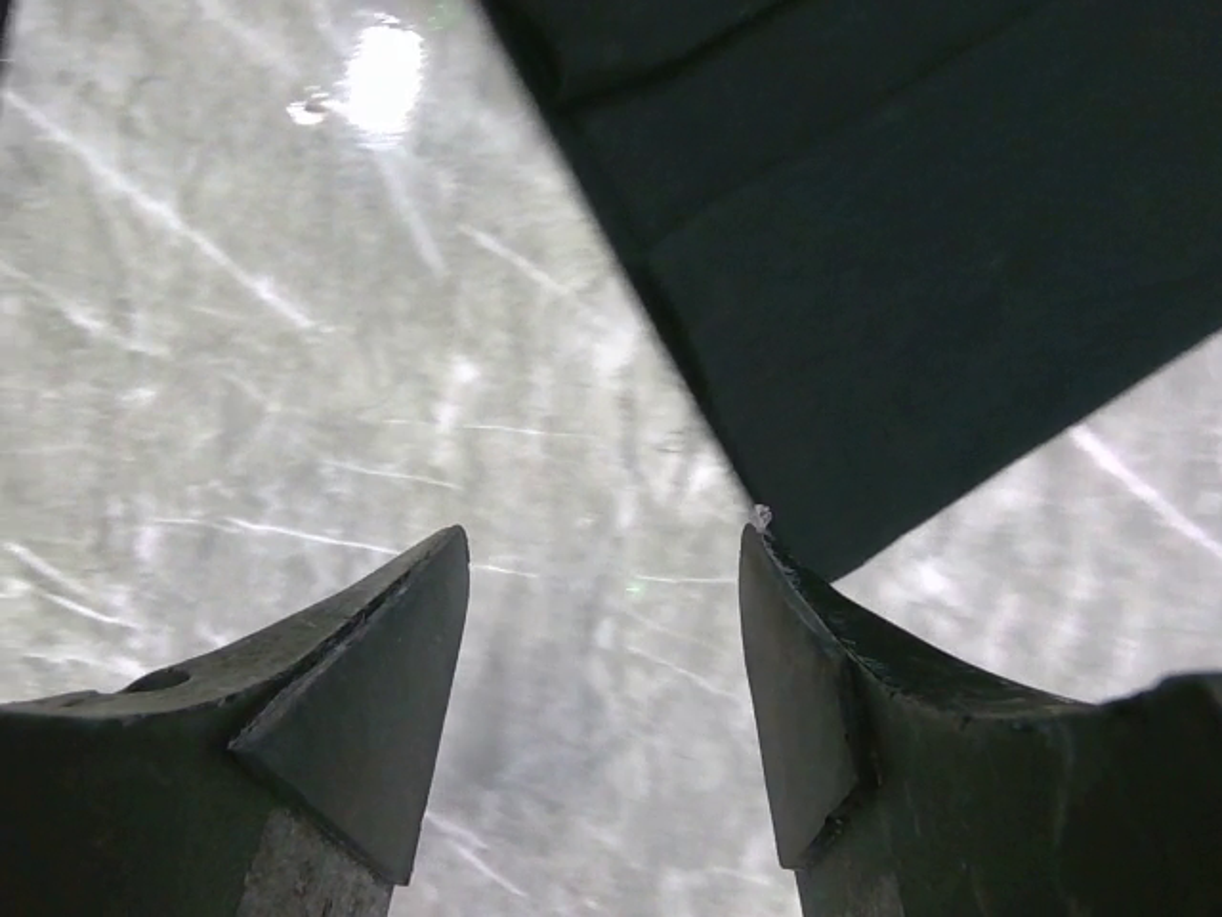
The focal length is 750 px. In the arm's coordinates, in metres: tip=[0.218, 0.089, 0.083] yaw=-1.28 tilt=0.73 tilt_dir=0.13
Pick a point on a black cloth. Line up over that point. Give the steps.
Black cloth: at (909, 230)
Spot straight below the gripper: (573, 475)
Offset right in the picture: about 0.101 m
Offset up in the picture: about 0.073 m
Picture right, in the arm's axes = (cos(yaw), sin(yaw)) = (cos(-1.28), sin(-1.28)) = (0.287, -0.958)
Picture up, in the arm's axes = (-sin(yaw), cos(yaw)) = (0.958, 0.287)
Move = offset right * picture right + offset up * picture up = 0.101 * (0.287, -0.958) + 0.073 * (0.958, 0.287) = (0.099, -0.076) m
Goal = tip + move = (0.218, 0.089) + (0.099, -0.076) = (0.317, 0.013) m
Distance to move = sqrt(0.099^2 + (-0.076)^2) = 0.125 m
Lined up to begin with (within 0.02 m)? 0.125 >= 0.02, so no
